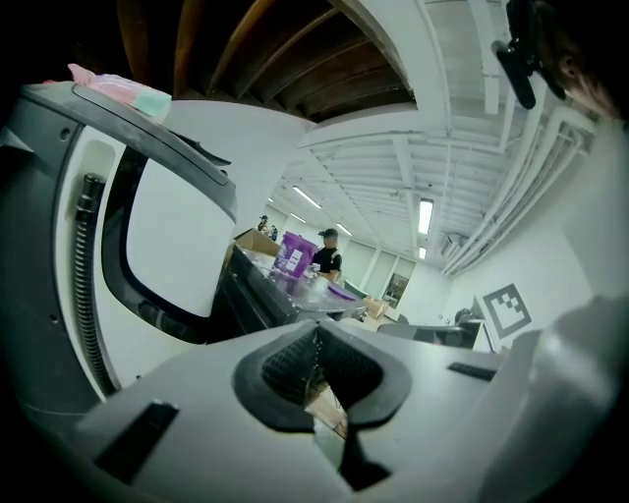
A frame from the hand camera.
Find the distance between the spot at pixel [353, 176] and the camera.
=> 2.66 meters.
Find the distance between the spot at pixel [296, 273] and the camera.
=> 0.60 meters.
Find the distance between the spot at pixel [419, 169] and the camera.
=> 1.66 meters.
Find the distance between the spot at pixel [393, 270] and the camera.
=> 4.50 meters.
